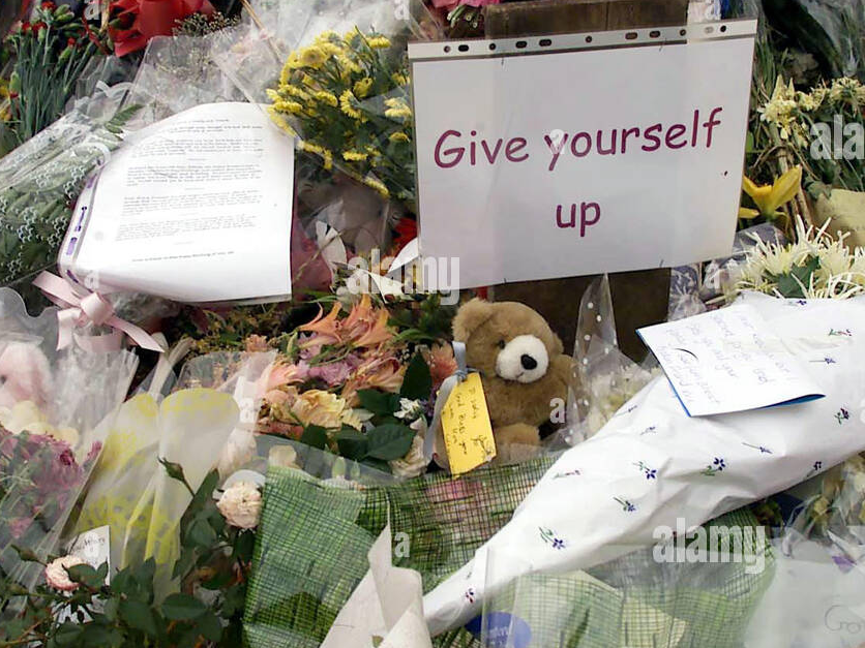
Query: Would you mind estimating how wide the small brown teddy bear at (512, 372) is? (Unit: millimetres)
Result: 129
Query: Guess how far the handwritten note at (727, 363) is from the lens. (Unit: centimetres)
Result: 83.1
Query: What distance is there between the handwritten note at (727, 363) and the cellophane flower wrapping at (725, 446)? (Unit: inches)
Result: 3.1
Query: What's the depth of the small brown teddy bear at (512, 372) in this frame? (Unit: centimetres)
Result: 87.9
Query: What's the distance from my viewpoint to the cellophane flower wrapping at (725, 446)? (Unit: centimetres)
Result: 78.2
